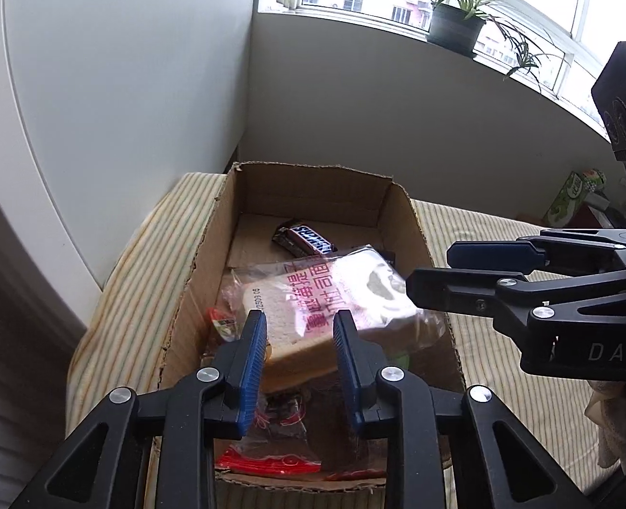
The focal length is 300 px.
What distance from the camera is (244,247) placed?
27.2 centimetres

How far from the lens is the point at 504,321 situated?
8.2cm

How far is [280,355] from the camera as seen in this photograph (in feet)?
0.495

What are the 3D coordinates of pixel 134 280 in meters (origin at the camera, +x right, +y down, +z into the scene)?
(-0.156, 0.024, 0.226)

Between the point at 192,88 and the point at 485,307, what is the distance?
1.324ft

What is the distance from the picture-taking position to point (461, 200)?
860 mm

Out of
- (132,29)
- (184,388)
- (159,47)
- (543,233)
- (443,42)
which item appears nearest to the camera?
(184,388)

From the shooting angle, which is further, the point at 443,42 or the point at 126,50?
the point at 443,42

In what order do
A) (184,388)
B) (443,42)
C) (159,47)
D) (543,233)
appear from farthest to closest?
(443,42) → (159,47) → (543,233) → (184,388)

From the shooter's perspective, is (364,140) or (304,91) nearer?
(304,91)

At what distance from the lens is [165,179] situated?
0.315 meters

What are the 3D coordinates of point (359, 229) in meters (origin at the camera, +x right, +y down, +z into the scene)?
(0.050, -0.026, 0.315)

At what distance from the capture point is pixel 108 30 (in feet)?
0.429

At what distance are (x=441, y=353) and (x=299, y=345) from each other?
0.316ft

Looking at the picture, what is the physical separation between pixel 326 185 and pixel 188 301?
0.591 ft

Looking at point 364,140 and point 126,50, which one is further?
point 364,140

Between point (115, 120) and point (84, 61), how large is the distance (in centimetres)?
6.6

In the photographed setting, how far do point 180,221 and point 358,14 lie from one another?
4.476ft

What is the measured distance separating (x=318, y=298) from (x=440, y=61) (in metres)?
0.694

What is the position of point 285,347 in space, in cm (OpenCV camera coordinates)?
(-1.4, 5.0, 15.5)

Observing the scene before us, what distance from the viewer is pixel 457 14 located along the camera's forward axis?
1.507 feet

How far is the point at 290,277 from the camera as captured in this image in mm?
192

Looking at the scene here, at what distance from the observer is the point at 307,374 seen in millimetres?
159
